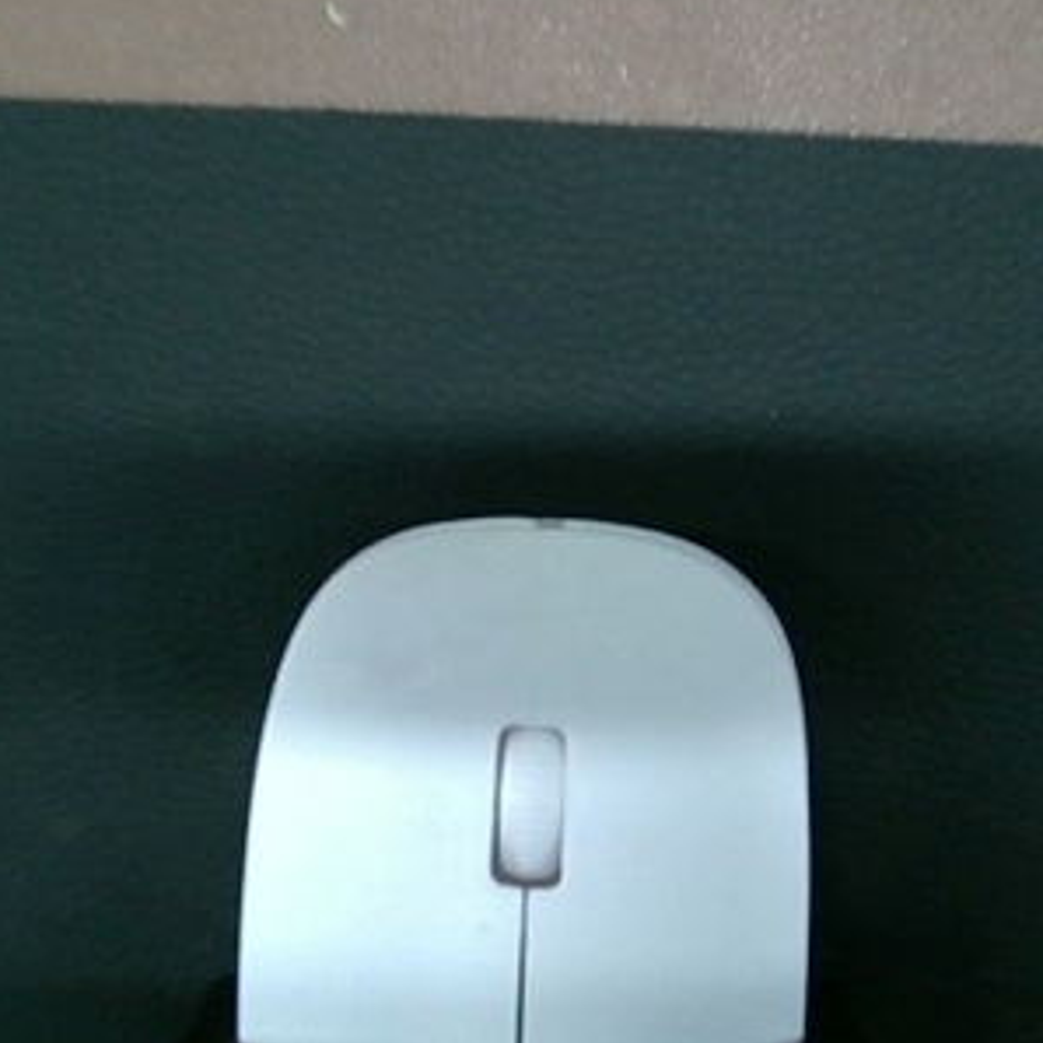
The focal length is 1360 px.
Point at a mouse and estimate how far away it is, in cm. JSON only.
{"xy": [523, 869], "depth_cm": 13.2}
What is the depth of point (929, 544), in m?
0.150
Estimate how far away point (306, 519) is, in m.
0.152
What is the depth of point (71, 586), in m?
0.155
